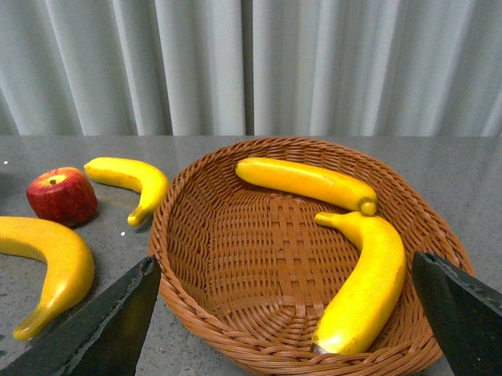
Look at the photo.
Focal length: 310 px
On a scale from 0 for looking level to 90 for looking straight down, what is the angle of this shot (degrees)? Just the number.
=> 29
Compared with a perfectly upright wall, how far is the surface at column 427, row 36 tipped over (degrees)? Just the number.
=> 4
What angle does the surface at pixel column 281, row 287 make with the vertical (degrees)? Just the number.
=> 89
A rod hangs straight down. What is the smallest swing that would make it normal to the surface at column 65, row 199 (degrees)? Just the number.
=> 79
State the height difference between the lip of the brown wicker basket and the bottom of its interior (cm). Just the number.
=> 6
